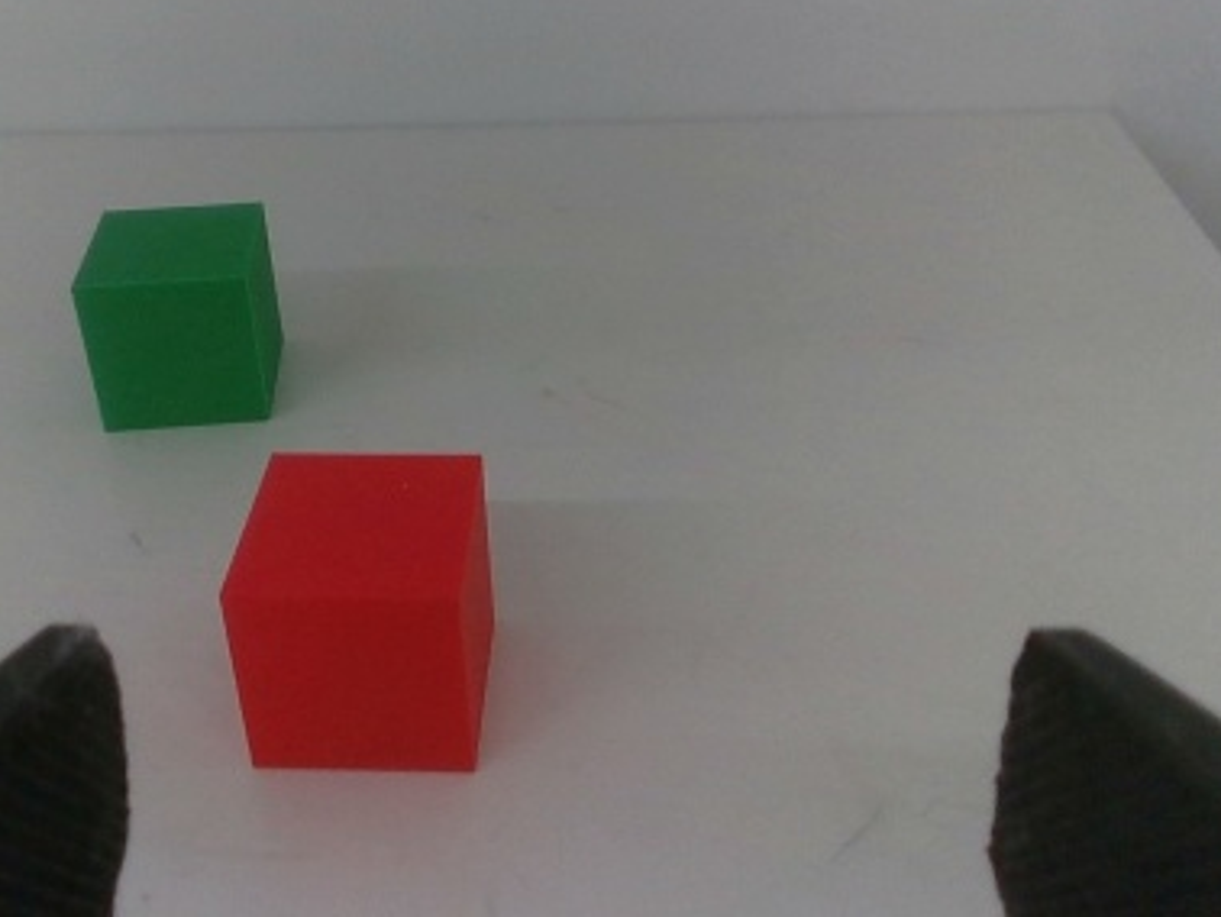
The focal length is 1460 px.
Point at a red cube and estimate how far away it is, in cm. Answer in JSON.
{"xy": [366, 611], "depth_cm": 29.4}
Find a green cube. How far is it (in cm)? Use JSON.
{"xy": [179, 311], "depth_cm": 42.0}
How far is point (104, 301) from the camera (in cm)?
41.5
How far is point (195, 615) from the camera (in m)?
0.366
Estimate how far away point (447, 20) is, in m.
0.621
